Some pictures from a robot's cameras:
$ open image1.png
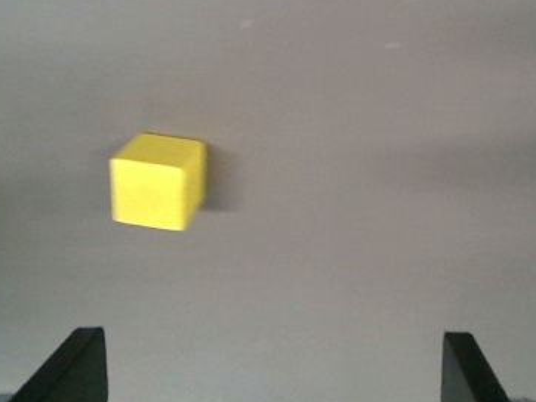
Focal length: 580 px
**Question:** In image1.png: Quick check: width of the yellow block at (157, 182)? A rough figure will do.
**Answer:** Somewhere near 7 centimeters.

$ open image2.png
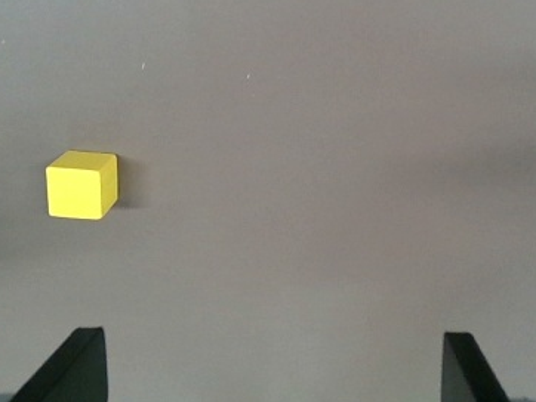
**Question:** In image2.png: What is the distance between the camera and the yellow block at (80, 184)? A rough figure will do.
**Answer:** Close to 52 centimeters.

